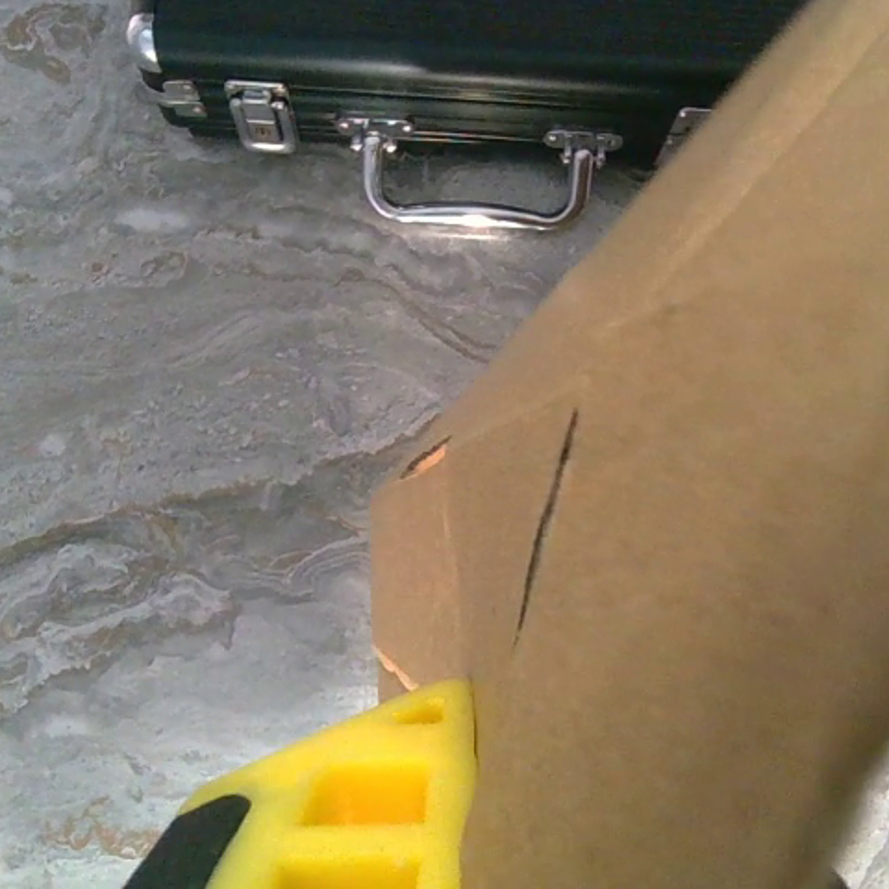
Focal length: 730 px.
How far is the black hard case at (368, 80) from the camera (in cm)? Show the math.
Physical size ≈ 24.8 cm
Edges: (147, 80), (732, 80)
Size in the image = 732 - 147 = 585 px
Distance from the camera = focal length * physical size / size in the image = 730 * 24.8 / 585 = 30.9 cm
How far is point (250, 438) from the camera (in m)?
0.32
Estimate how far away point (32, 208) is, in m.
0.34
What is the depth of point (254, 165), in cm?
35.0
